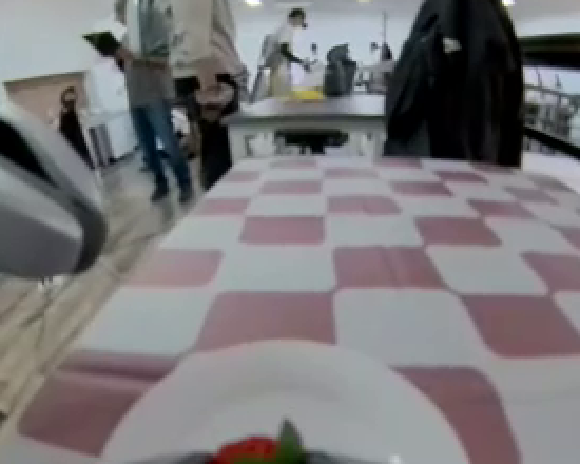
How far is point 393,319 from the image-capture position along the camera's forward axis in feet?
0.636

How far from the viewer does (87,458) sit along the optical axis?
10.2 centimetres

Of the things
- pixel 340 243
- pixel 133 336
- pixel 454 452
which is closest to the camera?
pixel 454 452

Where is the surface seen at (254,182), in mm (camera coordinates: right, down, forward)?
(-50, -71, 455)

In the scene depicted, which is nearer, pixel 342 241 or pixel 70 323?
pixel 342 241

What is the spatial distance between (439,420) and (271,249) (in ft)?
0.623

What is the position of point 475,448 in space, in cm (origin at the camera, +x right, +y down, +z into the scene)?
(8.9, 9.3, 11.4)

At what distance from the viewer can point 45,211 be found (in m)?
0.076

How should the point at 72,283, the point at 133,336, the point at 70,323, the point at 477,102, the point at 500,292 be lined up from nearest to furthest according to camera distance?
the point at 133,336, the point at 500,292, the point at 477,102, the point at 70,323, the point at 72,283

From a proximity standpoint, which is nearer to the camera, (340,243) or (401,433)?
(401,433)

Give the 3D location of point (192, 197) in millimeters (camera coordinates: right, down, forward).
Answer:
(-828, -318, 2704)

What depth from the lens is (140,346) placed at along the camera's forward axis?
17.0 centimetres

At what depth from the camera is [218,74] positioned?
1.497 meters

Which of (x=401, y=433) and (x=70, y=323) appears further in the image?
(x=70, y=323)

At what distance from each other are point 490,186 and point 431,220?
0.186 meters

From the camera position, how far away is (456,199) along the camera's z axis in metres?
0.386

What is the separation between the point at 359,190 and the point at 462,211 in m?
0.126

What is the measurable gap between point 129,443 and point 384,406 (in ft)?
0.381

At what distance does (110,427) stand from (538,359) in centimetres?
24.5

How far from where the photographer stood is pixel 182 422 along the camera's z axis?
0.118m

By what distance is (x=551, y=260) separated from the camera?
0.849 feet

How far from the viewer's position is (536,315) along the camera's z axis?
0.194 metres

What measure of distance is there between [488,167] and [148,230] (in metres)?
2.087
